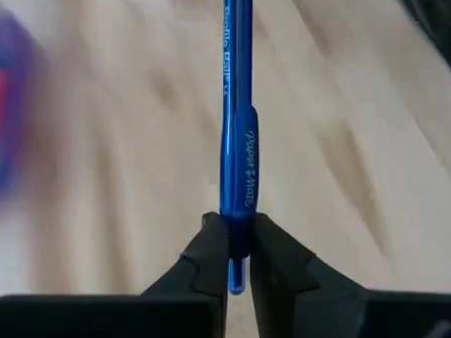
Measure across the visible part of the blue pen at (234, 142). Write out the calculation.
Real span ≈ 1.1 cm
Edge pixels: (222, 142), (257, 142)
Apparent span = 257 − 222 = 35 px
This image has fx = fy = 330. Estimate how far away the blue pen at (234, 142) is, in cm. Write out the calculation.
Distance from the camera = focal length × real span / apparent span = 330 × 1.1 / 35 = 10.4 cm
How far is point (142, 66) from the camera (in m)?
0.345
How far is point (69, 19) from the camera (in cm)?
38.9
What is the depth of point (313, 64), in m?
0.314
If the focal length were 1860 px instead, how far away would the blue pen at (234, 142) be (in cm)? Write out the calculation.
Distance from the camera = focal length × real span / apparent span = 1860 × 1.1 / 35 = 58.5 cm
